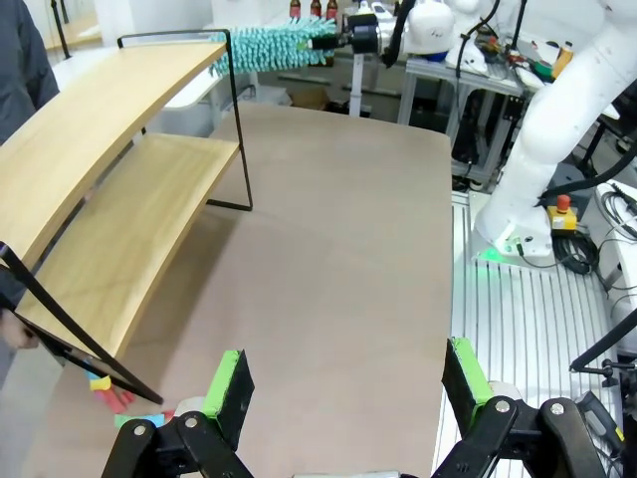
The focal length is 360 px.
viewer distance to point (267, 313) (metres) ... 0.57
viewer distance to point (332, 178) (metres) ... 0.78
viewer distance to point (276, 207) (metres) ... 0.72
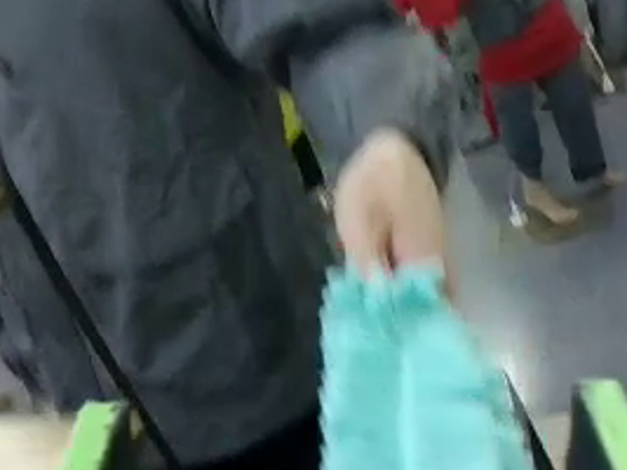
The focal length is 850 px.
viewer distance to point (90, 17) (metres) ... 0.66
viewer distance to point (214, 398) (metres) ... 0.80
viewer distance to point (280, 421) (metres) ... 0.83
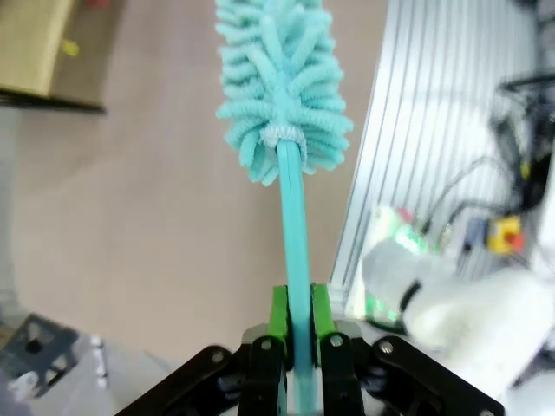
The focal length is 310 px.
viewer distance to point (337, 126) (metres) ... 0.14
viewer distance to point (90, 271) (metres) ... 0.47
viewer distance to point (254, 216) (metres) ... 0.47
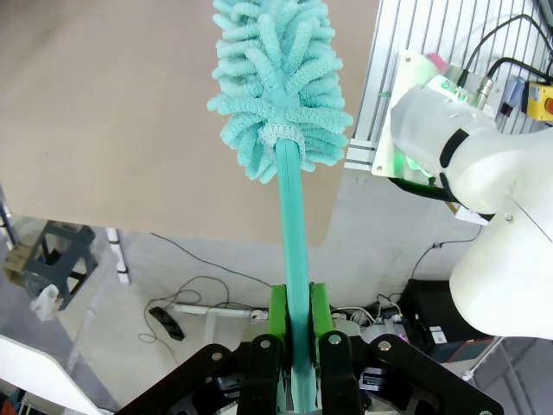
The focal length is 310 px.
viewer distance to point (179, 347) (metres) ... 2.17
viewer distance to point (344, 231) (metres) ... 1.57
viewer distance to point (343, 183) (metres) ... 1.42
